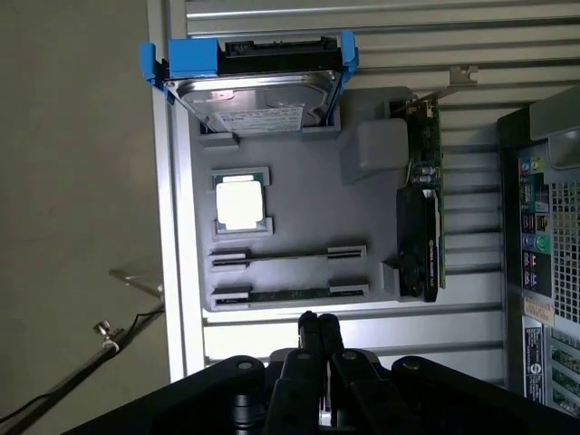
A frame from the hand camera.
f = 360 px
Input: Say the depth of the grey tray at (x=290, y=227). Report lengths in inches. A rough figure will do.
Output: 13 inches
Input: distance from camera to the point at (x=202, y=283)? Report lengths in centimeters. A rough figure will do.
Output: 35 centimeters
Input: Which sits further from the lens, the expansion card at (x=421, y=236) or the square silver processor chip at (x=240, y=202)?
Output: the square silver processor chip
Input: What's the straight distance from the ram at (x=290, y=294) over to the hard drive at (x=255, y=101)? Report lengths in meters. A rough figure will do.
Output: 0.18 meters
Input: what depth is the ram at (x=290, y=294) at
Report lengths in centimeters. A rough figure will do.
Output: 34 centimeters
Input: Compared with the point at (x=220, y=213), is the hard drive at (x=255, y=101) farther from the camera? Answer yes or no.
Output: no
